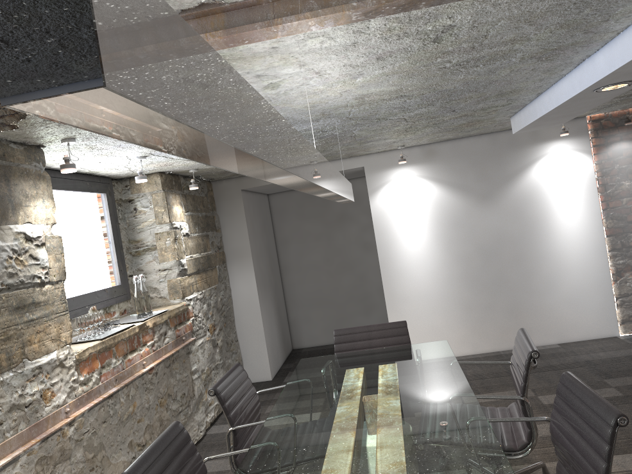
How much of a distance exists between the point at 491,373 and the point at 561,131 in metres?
2.43

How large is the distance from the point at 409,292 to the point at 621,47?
3.52 metres

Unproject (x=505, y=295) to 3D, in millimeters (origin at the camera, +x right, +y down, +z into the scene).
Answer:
(1871, 577, 5630)

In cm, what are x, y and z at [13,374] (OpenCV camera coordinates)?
(-132, 60, 248)

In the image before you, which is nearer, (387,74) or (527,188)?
(387,74)

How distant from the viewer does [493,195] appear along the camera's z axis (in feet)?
18.4

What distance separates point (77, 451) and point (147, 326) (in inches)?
41.4

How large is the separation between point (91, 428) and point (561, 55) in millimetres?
3046

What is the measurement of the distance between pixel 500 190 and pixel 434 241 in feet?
2.64

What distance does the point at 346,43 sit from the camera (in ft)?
6.71

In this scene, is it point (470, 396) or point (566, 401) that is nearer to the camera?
point (566, 401)

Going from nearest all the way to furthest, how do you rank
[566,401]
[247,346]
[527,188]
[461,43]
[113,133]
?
[113,133] < [566,401] < [461,43] < [527,188] < [247,346]

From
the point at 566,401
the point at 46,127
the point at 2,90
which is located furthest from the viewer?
the point at 46,127

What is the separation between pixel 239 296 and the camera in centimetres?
595

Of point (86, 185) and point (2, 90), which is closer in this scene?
point (2, 90)

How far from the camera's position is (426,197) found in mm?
5682

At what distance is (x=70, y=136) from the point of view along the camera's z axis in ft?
9.24

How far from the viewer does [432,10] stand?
1846mm

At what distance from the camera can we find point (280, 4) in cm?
155

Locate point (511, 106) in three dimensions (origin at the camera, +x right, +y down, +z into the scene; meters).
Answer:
(1.42, -0.95, 4.11)

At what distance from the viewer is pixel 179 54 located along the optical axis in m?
0.53

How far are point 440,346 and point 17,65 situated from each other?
3.17 metres

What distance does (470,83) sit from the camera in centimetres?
310
